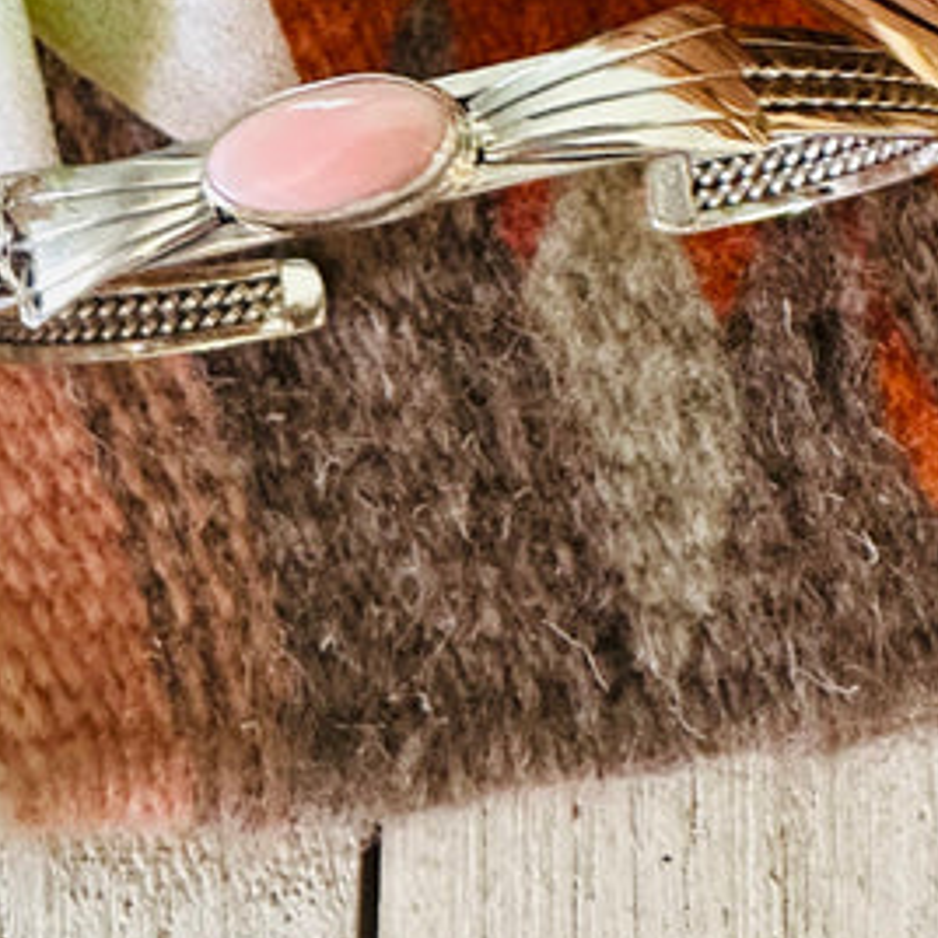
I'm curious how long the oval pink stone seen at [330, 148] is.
0.6 inches
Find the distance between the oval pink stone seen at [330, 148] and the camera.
9.0 inches
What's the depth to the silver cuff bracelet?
9.0 inches
